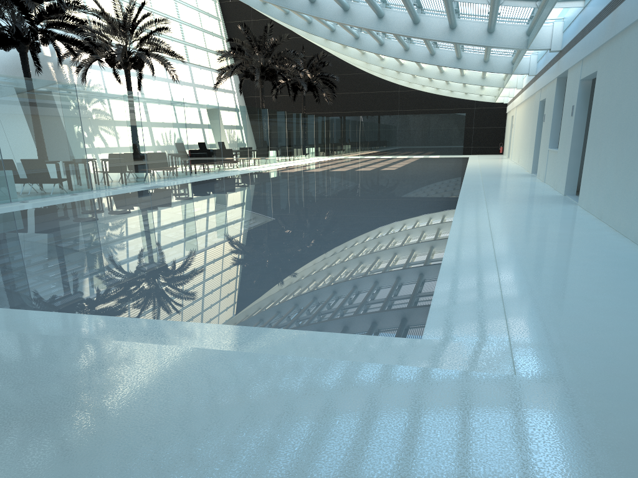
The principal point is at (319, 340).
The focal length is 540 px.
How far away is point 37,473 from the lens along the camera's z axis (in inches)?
85.5

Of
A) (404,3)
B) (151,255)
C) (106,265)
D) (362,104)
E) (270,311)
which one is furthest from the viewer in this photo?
(362,104)

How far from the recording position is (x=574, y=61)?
37.6ft

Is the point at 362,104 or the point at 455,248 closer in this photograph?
the point at 455,248

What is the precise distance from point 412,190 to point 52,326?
446 inches

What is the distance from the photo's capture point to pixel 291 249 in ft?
22.1

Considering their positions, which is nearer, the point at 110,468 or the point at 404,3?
the point at 110,468

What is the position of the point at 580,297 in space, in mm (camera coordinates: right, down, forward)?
(2112, -346, 4389)

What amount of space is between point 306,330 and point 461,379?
1.29m

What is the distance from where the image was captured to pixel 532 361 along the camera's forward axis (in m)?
3.16

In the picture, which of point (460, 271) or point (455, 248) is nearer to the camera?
point (460, 271)

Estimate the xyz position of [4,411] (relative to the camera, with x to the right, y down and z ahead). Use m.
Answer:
(-1.55, 0.35, 2.68)

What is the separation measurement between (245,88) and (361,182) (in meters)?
27.9

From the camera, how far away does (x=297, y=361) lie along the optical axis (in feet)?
10.5

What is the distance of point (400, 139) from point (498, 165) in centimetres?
1522

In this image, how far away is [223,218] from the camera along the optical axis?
31.0 ft

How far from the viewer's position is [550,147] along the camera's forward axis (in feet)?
48.1

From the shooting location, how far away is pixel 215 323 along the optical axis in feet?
13.2

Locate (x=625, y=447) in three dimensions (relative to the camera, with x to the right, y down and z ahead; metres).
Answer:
(1.29, 0.45, 2.28)

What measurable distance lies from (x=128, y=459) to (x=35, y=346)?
1704mm

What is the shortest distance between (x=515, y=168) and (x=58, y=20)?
17.6m

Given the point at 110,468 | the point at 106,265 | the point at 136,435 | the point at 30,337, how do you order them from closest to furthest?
the point at 110,468 < the point at 136,435 < the point at 30,337 < the point at 106,265

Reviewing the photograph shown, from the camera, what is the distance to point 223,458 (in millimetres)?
2251
